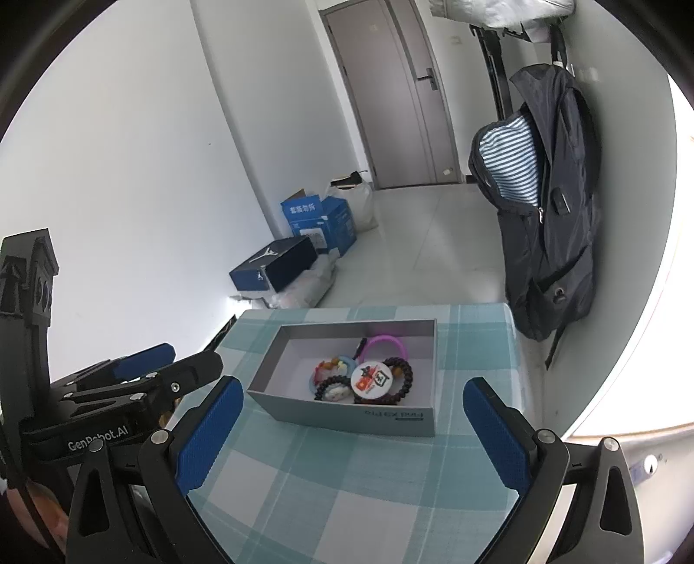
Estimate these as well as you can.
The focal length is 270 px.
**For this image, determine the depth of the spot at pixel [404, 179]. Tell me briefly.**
Approximately 2281 millimeters.

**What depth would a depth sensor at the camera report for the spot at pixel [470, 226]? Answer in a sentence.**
It's 1402 millimeters away.

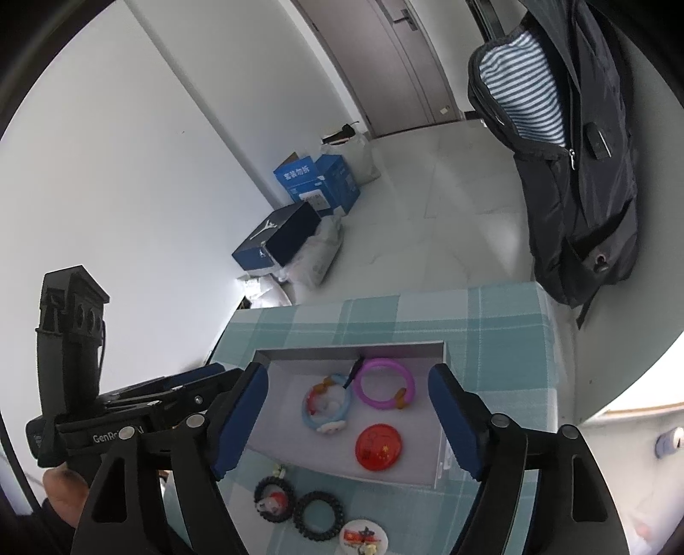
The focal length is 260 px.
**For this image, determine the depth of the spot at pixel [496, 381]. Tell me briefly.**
Approximately 182 millimeters.

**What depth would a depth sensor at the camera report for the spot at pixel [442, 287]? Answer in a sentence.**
It's 801 millimeters away.

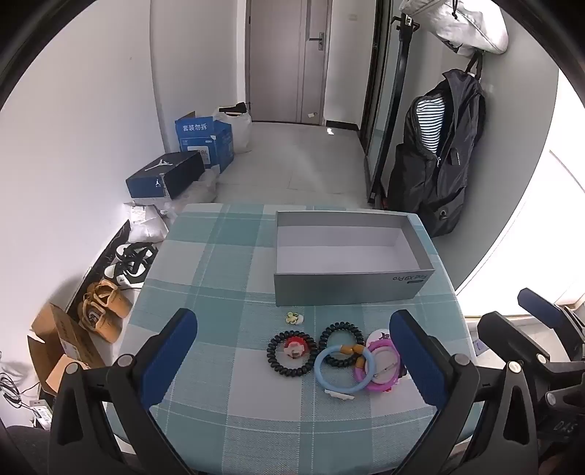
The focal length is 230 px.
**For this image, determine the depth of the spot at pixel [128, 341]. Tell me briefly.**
Approximately 200 millimeters.

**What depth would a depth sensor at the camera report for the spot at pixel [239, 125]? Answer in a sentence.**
It's 1337 millimeters away.

